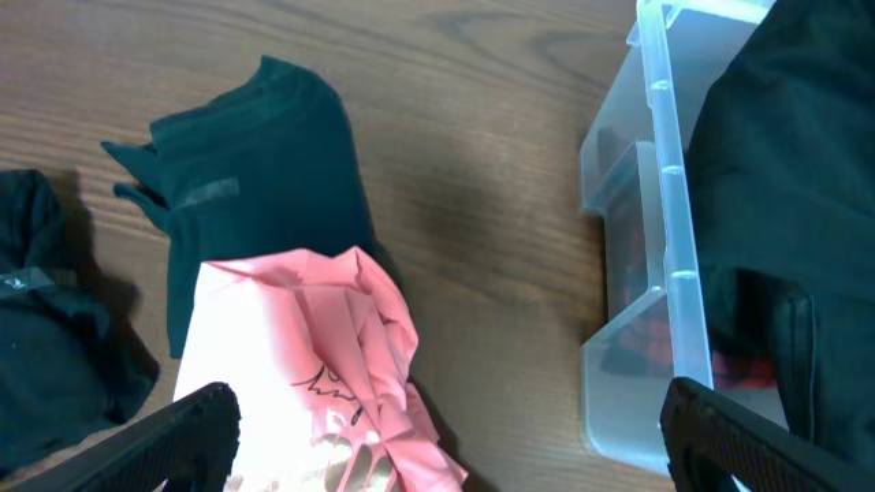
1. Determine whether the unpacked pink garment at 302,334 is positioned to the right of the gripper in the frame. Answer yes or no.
No.
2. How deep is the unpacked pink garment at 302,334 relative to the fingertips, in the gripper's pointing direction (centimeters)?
10 centimeters.
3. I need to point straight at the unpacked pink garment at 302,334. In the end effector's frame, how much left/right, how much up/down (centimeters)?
Left by 7 centimeters / down by 6 centimeters.
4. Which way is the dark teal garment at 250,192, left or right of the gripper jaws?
Left.
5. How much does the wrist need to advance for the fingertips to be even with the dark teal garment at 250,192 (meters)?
0.19 meters.
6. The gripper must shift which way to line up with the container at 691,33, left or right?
Right.
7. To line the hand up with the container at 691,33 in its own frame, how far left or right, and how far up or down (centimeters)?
Right by 14 centimeters / up by 7 centimeters.
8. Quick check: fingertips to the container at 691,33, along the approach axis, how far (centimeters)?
20 centimeters.
